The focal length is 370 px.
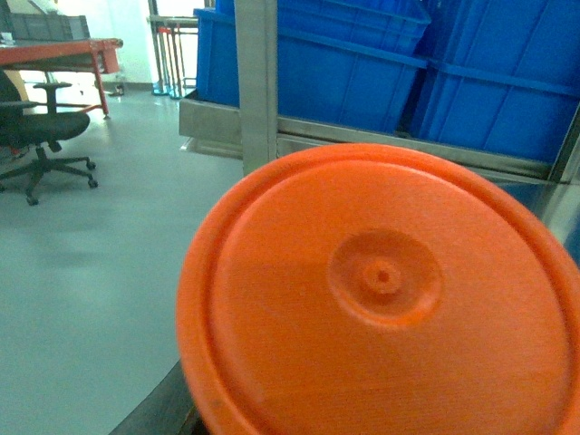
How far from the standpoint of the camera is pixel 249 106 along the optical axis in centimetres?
64.3

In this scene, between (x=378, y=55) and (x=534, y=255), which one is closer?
(x=534, y=255)

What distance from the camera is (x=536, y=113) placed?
73.1 cm

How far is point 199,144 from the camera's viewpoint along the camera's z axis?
75.1 centimetres

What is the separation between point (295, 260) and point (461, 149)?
2.528 feet

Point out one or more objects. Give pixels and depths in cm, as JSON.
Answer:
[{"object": "orange disc", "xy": [381, 299], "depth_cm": 7.2}]

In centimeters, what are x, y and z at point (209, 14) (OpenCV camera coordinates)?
(-15.9, -38.9, 66.6)

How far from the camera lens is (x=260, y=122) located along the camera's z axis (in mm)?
660

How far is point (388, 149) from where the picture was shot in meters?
0.083

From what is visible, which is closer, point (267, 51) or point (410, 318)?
point (410, 318)

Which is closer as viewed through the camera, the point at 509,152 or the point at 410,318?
the point at 410,318

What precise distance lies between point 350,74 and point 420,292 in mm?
757

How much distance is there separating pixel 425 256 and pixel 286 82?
2.486 ft

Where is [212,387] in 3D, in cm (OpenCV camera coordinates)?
(-1.4, 2.8, 6.2)

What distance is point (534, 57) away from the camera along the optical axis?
0.681 meters

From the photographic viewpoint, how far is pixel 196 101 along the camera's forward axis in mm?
696

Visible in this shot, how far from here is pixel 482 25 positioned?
25.94 inches
